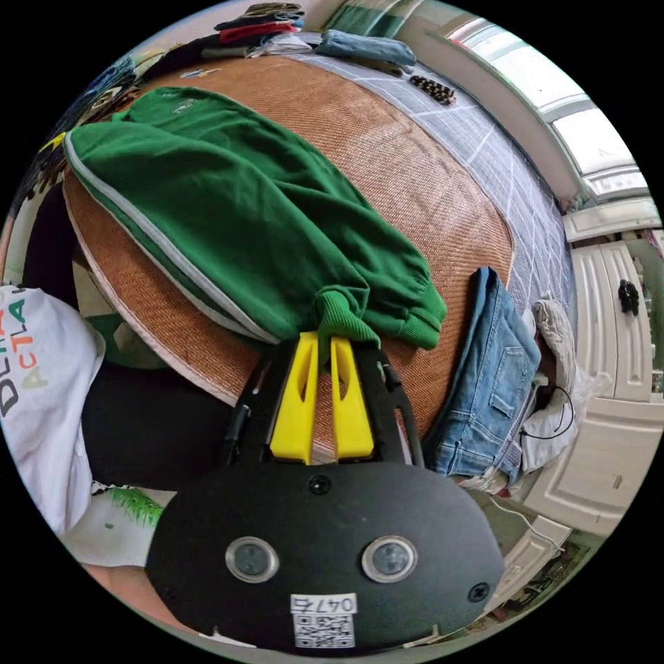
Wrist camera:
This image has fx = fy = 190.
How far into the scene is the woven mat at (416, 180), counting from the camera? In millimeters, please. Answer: The depth is 297 mm.
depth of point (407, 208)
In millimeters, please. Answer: It's about 288 mm away.
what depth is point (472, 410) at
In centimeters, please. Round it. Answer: Point (472, 410) sits about 27 cm away.
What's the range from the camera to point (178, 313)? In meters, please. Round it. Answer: It's about 0.18 m away.
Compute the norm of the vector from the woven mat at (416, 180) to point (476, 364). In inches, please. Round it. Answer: I get 15 in.
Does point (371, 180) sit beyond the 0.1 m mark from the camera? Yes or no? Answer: yes
